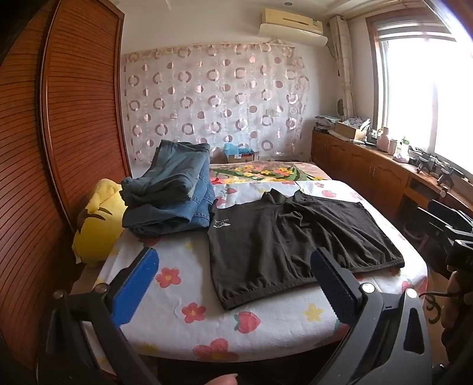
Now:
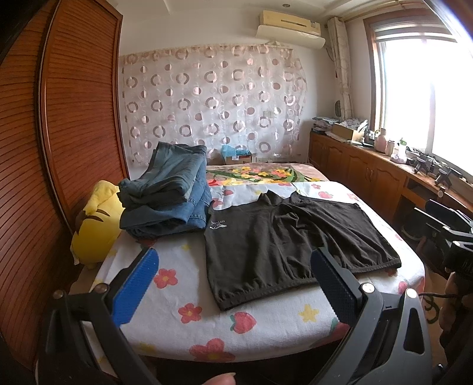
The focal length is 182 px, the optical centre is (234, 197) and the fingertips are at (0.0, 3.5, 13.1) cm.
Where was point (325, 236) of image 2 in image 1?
[329, 235]
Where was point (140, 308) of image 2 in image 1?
[141, 307]
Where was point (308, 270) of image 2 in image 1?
[311, 269]
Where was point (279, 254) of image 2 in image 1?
[283, 253]
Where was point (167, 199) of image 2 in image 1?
[170, 197]
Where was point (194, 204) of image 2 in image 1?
[198, 202]
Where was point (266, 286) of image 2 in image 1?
[271, 285]
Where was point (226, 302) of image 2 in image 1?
[230, 301]
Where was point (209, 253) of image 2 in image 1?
[212, 252]
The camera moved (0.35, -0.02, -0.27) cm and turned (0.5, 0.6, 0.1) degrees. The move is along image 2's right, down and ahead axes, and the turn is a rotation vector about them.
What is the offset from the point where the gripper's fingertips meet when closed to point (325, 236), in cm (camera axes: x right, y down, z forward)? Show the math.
In image 1: (329, 235)
Lens distortion: too large to triangulate
Estimated depth ~ 32.5 cm
Right of the camera ~ 18.0 cm
Down from the camera ~ 7.8 cm
From the fingertips = (right, down, depth) - fingertips = (18.0, 7.8, 32.5) - (0.0, 3.5, 13.1) = (18.0, 4.3, 19.4) cm
Between the fingers? no
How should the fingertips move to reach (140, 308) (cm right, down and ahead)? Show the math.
In image 1: (141, 307)
Lens distortion: too large to triangulate
Estimated depth ~ 20.1 cm
Right of the camera ~ -13.7 cm
Down from the camera ~ 16.1 cm
From the fingertips = (right, down, depth) - fingertips = (-13.7, 16.1, 20.1) - (0.0, 3.5, 13.1) = (-13.7, 12.6, 7.0) cm
Between the fingers? no
